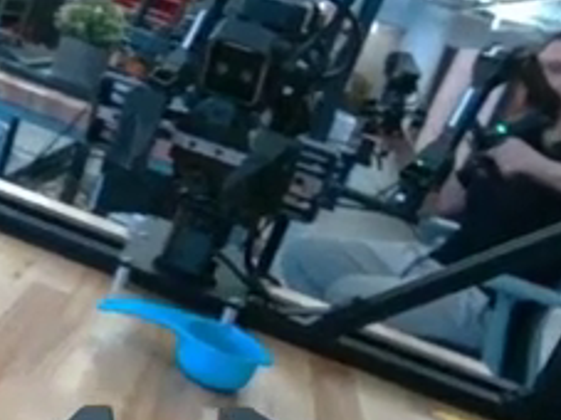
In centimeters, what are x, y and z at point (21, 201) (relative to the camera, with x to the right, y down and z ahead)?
(-26.5, -1.1, 79.7)

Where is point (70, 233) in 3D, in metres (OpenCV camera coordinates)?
(-0.207, 0.022, 0.774)

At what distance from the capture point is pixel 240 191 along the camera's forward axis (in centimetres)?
55.1

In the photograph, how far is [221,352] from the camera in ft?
1.925

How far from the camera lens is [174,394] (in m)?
0.567

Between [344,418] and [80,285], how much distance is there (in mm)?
253

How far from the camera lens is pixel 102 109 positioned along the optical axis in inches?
23.49

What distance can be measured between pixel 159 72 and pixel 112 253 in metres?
0.237

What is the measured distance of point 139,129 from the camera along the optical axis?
22.61 inches

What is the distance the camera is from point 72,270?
0.730 m

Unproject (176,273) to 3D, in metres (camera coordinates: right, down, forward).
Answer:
(-0.099, 0.059, 0.758)

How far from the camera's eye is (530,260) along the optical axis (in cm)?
78.3

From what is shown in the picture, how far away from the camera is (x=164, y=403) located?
542 millimetres

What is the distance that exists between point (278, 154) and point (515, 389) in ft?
1.341

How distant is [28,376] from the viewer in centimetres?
49.9
